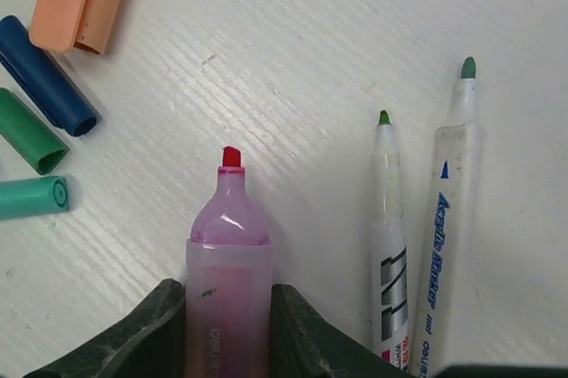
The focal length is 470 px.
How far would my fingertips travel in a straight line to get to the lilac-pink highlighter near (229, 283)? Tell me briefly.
Straight-line range from the fingertips to the lilac-pink highlighter near (229, 283): 2.8 centimeters.
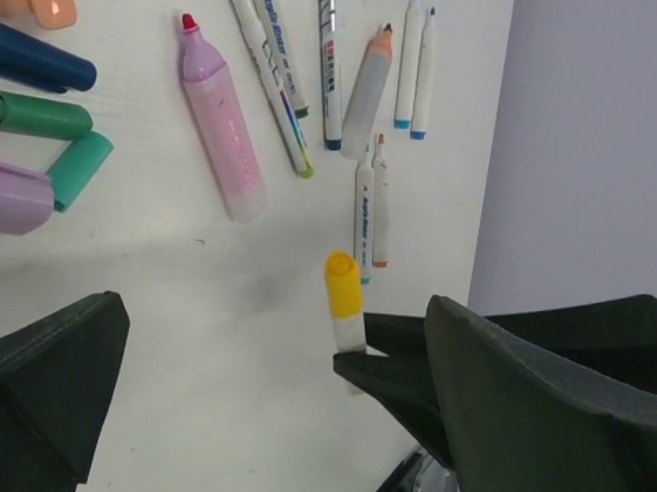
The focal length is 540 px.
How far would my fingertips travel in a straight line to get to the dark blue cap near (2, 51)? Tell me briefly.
Straight-line range from the fingertips to the dark blue cap near (2, 51): 10.9 centimeters.
